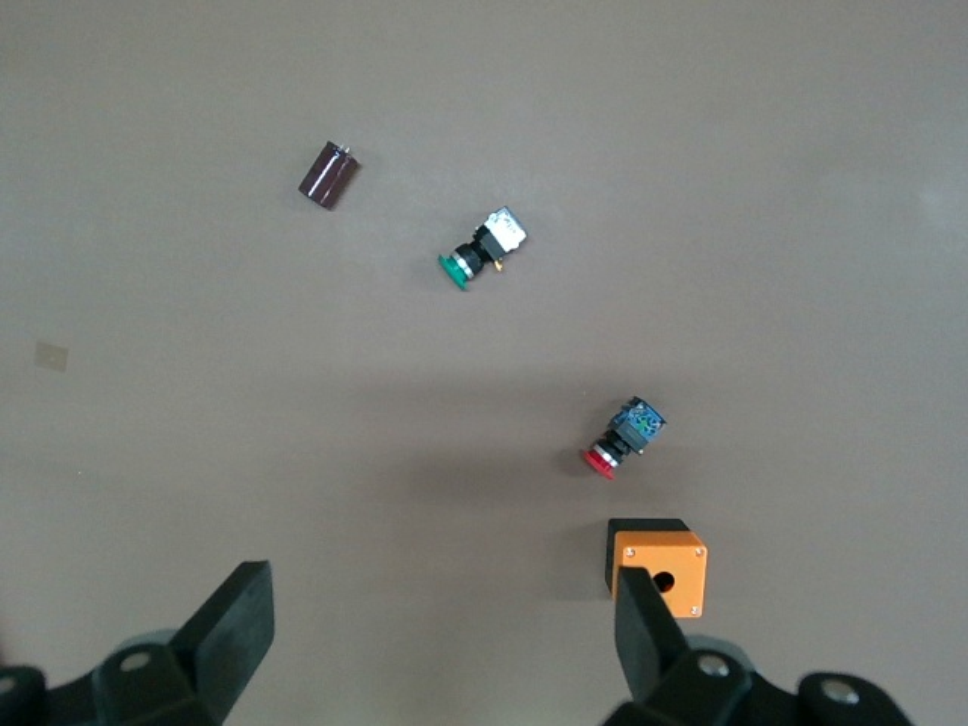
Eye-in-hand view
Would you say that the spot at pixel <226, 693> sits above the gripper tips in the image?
No.
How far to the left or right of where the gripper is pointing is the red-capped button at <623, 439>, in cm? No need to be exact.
It's 14 centimetres to the right.
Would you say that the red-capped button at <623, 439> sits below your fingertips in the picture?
No.
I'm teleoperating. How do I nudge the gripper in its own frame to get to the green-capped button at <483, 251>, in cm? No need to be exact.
About 1 centimetre to the right, 12 centimetres up and 37 centimetres forward.
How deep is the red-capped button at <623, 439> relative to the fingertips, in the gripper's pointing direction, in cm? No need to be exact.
Roughly 38 centimetres ahead of the tips.
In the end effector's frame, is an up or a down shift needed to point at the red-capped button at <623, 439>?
In the tool frame, pointing straight at the red-capped button at <623, 439> requires the gripper to move down.
